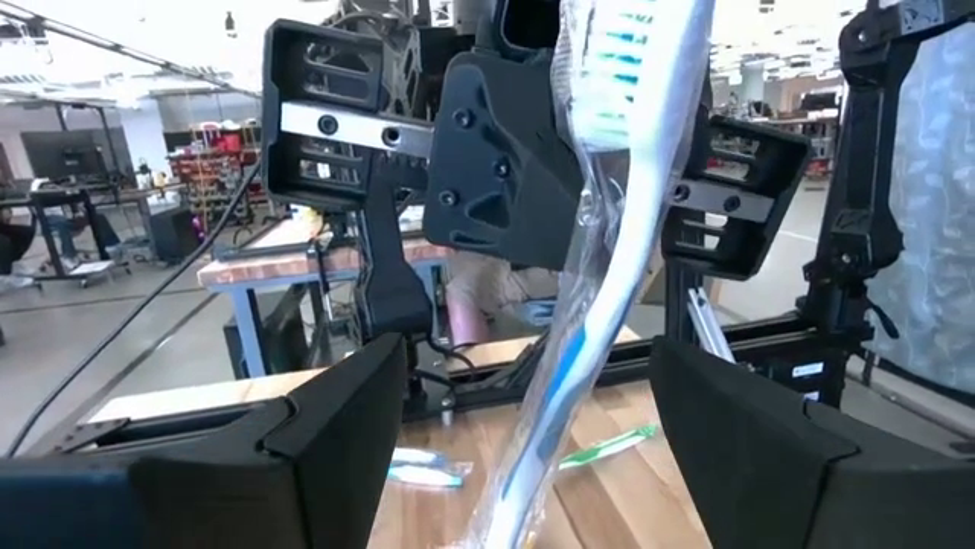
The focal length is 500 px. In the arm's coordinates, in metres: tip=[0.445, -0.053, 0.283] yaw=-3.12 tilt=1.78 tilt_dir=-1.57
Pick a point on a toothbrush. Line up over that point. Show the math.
Toothbrush: pixel (632, 240)
Going straight down, the gripper lands at: (541, 429)
Error right in the image ≈ 0.020 m
Error up in the image ≈ -0.014 m (measured in the arm's xy plane; from this camera angle, the point appears above the landing spot)
Image right, in the arm's axes = (cos(yaw), sin(yaw)) = (cos(-3.12), sin(-3.12)) = (-1.000, -0.022)
Image up, in the arm's axes = (-sin(yaw), cos(yaw)) = (0.022, -1.000)
Move = error right · image right + error up · image up = 0.020 · (-1.000, -0.022) + (-0.014) · (0.022, -1.000) = (-0.020, 0.014) m
Goal = tip + move = (0.445, -0.053) + (-0.020, 0.014) = (0.425, -0.039) m
Length of the move = √((-0.020)² + 0.014²) = 0.024 m
Lined up already (within 0.02 m)? 0.024 ≥ 0.02, so no
